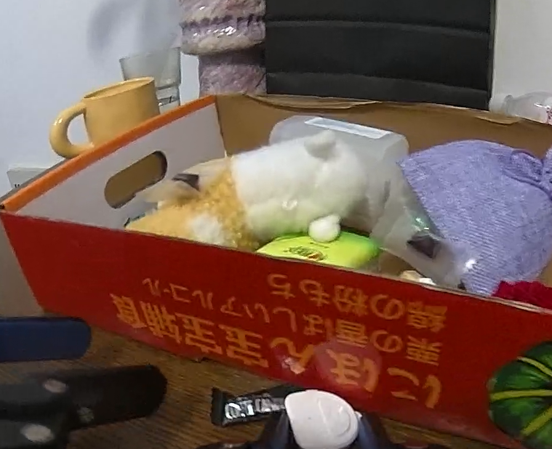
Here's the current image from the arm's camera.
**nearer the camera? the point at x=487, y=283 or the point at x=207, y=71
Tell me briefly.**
The point at x=487, y=283 is closer.

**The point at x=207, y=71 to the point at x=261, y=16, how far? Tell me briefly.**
Best guess: 10 cm.

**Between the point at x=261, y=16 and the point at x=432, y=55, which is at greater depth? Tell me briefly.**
The point at x=261, y=16 is deeper.

